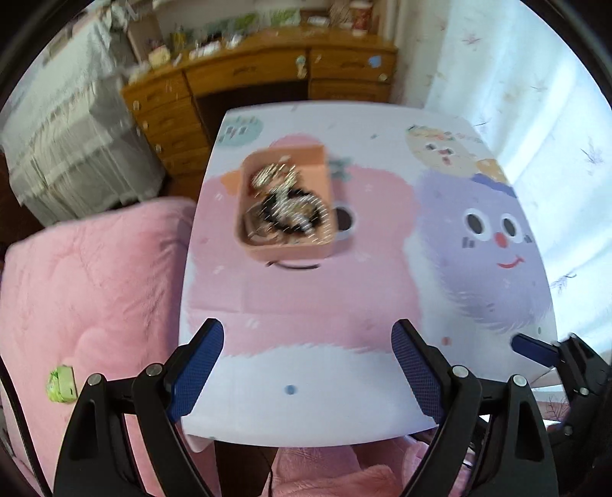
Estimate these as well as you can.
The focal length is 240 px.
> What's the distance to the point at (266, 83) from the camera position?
73.9 cm
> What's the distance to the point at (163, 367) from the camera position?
7.0 cm
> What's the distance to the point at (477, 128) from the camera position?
44.1 cm
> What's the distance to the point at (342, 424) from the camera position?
23.5 cm
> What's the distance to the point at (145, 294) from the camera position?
46.4 cm
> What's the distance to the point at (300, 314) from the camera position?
29.3 cm
